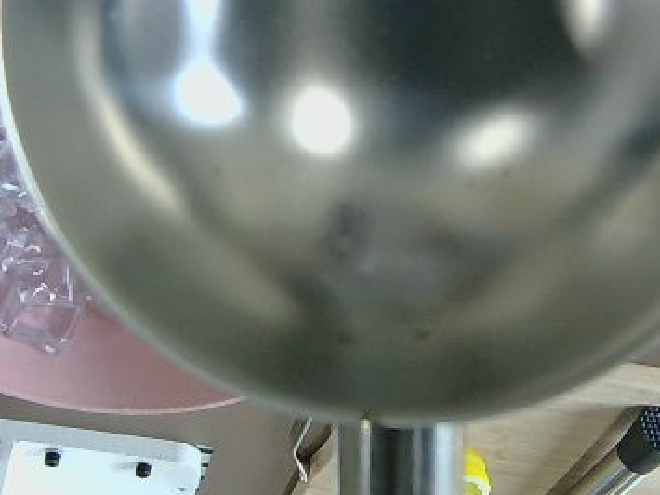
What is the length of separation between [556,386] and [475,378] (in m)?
0.013

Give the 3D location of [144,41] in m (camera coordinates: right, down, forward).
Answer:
(-0.024, -0.026, 0.108)

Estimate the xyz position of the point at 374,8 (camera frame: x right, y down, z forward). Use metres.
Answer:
(0.006, -0.031, 0.110)

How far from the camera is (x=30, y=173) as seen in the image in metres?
0.104

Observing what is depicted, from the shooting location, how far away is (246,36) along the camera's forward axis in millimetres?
110

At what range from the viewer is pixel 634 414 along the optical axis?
53.2cm

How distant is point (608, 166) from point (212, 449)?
520 millimetres

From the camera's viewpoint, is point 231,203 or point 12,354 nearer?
point 231,203

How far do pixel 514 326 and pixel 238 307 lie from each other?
0.118 feet

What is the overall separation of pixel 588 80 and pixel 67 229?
2.74 inches

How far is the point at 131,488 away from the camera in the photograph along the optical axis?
600mm

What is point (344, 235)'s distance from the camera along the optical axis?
0.110 meters

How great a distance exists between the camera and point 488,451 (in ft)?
1.857

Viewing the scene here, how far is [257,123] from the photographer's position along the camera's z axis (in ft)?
0.361

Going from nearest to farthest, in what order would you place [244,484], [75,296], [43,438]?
1. [75,296]
2. [43,438]
3. [244,484]

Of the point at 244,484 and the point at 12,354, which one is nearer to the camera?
the point at 12,354

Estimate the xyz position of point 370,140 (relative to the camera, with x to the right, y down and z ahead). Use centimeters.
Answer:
(0.5, -1.4, 11.0)

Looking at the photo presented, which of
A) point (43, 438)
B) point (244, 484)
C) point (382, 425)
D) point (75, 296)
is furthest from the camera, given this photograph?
point (244, 484)

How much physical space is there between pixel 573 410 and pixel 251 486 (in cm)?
24.3

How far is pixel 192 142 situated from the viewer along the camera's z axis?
4.29 inches

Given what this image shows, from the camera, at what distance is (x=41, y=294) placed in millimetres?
358

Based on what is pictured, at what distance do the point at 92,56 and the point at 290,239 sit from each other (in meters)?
0.034
